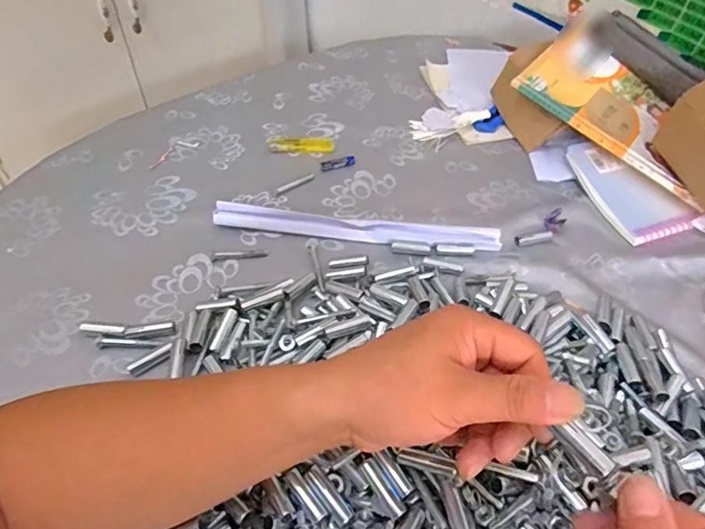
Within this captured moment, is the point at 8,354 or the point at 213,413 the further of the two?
the point at 8,354

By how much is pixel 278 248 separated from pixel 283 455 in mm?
263

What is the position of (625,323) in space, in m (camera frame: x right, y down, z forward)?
(0.246, 0.053, 0.441)

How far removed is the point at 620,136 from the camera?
588 mm

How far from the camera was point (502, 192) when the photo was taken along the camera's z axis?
57.7 cm

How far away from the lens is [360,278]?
0.477 metres

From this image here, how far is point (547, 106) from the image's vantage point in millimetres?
577

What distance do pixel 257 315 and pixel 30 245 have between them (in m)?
0.247

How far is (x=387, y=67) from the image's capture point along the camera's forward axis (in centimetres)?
75.1

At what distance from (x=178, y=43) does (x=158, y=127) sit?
2.220 feet

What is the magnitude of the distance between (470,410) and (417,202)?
340mm

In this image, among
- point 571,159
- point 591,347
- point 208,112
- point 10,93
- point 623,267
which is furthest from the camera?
point 10,93

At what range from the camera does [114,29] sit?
109.7cm

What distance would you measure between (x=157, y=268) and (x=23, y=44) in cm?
85.8

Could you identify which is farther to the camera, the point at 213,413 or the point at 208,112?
the point at 208,112

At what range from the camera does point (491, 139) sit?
0.644 meters

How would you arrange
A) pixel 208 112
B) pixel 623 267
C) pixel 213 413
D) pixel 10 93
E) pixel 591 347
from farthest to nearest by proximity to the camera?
pixel 10 93
pixel 208 112
pixel 623 267
pixel 591 347
pixel 213 413

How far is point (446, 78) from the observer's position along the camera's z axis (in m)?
0.721

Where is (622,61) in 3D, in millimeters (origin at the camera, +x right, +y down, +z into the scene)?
(345, -258, 626)

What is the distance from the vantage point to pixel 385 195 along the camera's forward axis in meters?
0.567

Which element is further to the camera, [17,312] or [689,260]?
[689,260]

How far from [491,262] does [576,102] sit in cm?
26.1

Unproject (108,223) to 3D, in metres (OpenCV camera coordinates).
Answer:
(-0.252, -0.043, 0.526)
